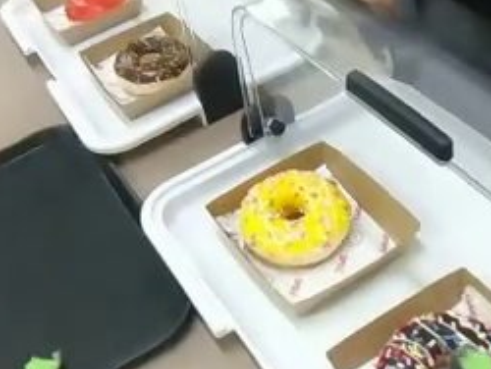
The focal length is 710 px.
The yellow donut is roughly 9.2 centimeters across.
Looking through the camera, the yellow donut is about 61.3 centimeters away.
Measured from the camera, the small brown cardboard box located at (370,195) is 60.2 centimeters away.
